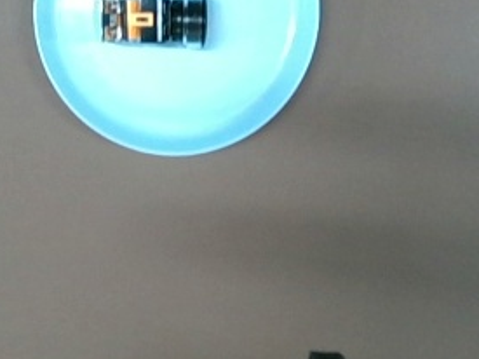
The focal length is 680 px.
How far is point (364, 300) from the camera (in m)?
0.471
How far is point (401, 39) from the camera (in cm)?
44.8
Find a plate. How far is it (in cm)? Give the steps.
Pixel: (258, 81)
Endpoints: (33, 11), (319, 11)
Size in pixels = 319 − 33 = 286 px
True size ≈ 18.6 cm
Distance = focal length × true size ÷ size in pixels = 680 × 18.6 ÷ 286 = 44.2 cm
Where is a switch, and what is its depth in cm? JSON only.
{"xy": [152, 21], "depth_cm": 42.1}
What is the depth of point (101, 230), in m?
0.477
